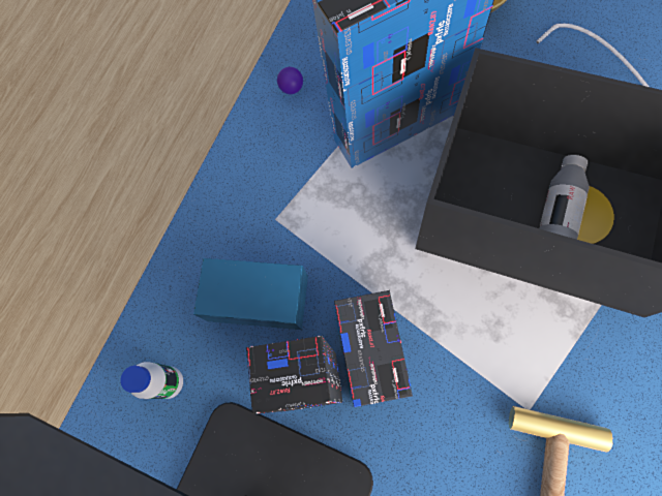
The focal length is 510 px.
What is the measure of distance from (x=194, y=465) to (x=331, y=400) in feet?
0.845

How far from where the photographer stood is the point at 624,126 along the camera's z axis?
0.623 m

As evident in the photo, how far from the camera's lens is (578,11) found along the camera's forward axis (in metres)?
0.791

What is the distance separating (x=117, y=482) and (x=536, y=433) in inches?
17.95

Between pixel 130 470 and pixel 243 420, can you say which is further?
pixel 243 420

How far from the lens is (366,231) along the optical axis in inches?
28.19

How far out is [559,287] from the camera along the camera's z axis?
25.72 inches

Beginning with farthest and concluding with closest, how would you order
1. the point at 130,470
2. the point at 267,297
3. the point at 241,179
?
the point at 241,179 > the point at 267,297 > the point at 130,470

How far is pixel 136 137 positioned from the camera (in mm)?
1826

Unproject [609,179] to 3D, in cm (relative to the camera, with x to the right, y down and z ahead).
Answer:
(38.2, -9.4, 70.6)

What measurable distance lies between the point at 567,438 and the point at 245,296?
1.366ft

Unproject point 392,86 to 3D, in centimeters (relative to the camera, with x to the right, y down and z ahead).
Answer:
(7.2, -18.9, 60.1)

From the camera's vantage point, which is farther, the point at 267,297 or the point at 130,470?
the point at 267,297

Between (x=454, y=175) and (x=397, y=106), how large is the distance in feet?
0.458

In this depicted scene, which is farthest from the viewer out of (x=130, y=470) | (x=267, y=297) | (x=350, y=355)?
(x=267, y=297)

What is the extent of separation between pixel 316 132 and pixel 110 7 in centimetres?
167.9

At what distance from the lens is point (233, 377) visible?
0.674 m

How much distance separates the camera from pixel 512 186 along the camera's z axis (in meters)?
0.714

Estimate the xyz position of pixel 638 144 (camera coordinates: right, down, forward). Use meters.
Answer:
(0.385, -0.130, 0.645)

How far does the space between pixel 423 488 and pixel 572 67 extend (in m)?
0.626

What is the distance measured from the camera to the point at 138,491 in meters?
0.450

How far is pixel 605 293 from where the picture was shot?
2.027ft
